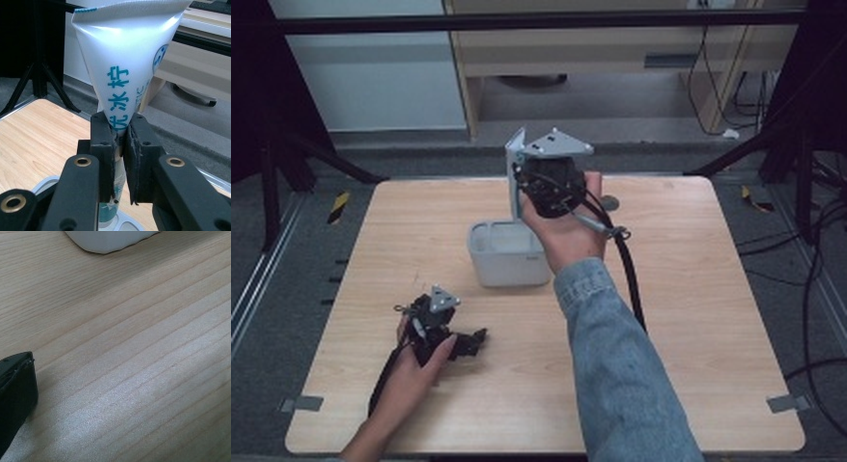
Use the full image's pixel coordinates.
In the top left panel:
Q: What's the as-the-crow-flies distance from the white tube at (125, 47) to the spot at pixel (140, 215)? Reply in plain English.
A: About 0.365 m.
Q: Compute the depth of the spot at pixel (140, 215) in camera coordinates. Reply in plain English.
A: Approximately 0.375 m.
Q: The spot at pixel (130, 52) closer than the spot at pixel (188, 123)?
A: Yep
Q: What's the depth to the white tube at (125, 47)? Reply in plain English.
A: Close to 0.073 m.
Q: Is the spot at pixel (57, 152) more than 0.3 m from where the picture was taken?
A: Yep
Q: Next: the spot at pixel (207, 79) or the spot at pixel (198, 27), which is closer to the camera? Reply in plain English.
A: Closer: the spot at pixel (198, 27)
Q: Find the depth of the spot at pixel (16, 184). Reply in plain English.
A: About 0.380 m.
